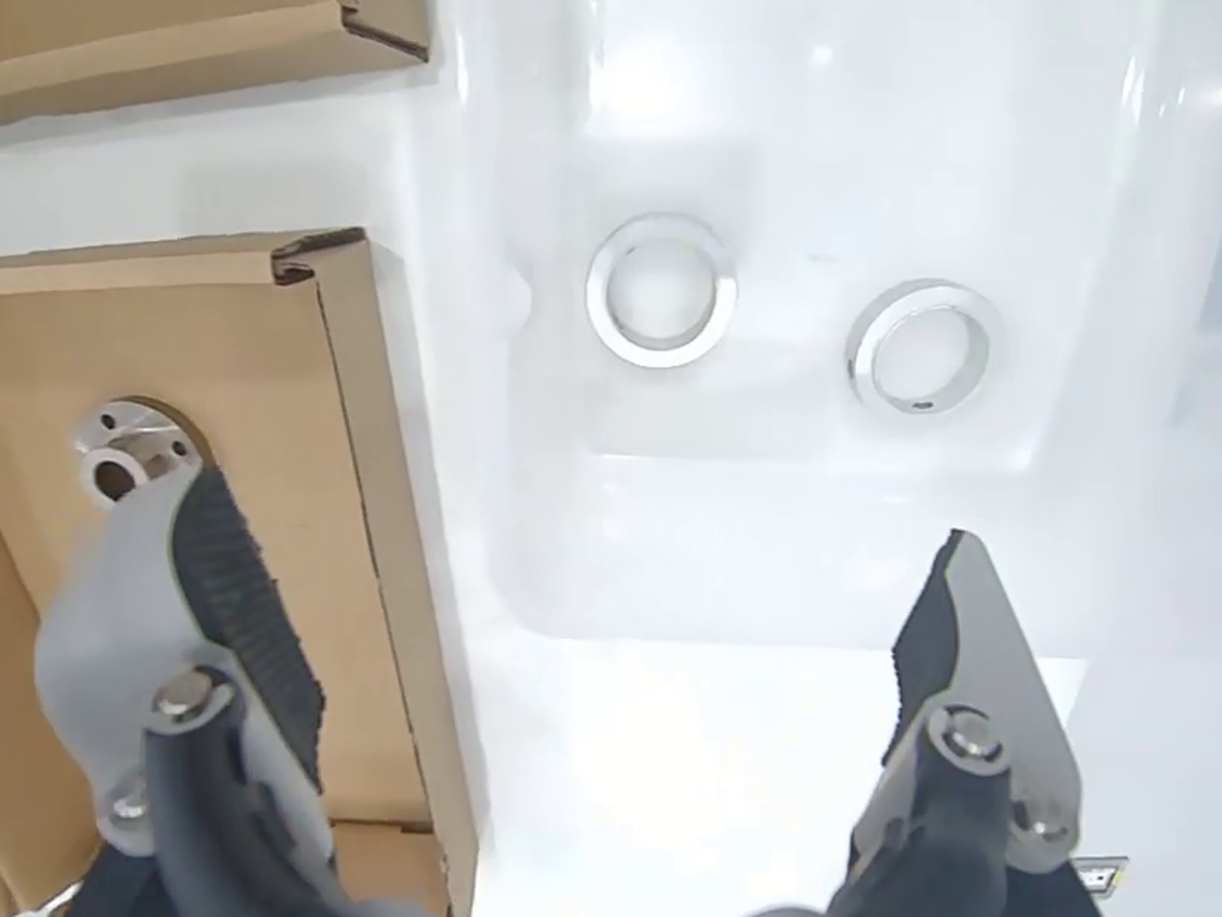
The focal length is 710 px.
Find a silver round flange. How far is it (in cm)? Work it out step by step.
Location: (682, 236)
Opposite edges: (661, 214), (661, 366)
Apparent size = 366 - 214 = 152 px
Actual size ≈ 4.8 cm
Depth = focal length · actual size / apparent size = 710 · 4.8 / 152 = 22.4 cm
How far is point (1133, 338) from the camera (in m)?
0.235
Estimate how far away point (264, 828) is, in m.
0.072
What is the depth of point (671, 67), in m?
0.214
